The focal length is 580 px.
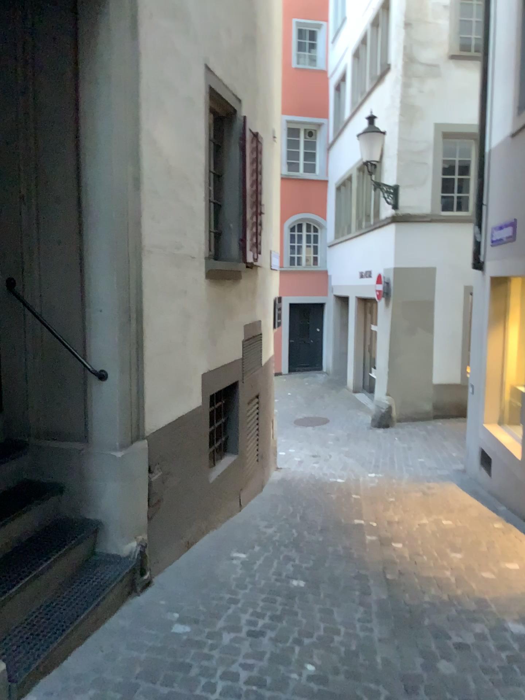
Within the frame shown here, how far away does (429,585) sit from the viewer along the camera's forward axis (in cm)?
371

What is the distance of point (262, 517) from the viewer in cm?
498

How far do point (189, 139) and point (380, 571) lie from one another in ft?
10.5

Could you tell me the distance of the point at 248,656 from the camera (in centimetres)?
266

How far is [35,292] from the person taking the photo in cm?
319

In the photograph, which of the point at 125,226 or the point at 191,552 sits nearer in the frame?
the point at 125,226

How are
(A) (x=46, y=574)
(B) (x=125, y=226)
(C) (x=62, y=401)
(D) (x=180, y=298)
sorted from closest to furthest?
(A) (x=46, y=574), (B) (x=125, y=226), (C) (x=62, y=401), (D) (x=180, y=298)

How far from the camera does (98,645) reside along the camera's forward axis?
2.61 meters

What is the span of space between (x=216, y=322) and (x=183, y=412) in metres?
1.00

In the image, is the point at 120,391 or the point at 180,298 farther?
the point at 180,298

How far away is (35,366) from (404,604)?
2.54m

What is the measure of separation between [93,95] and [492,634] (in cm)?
348

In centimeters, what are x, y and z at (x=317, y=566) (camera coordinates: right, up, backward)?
(38, -153, -395)

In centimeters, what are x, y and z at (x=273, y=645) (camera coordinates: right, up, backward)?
(6, -146, -279)

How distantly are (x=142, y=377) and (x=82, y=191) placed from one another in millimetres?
1063

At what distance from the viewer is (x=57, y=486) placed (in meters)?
3.22

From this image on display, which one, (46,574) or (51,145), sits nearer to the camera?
(46,574)

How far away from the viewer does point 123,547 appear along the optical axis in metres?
3.21

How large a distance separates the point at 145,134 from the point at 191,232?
3.06 feet

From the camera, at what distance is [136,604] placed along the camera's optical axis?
306 cm

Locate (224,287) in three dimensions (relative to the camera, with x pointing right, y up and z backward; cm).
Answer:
(-31, 46, -480)

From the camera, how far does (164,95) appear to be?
3361 millimetres

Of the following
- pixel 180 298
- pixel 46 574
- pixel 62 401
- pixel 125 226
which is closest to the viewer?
pixel 46 574
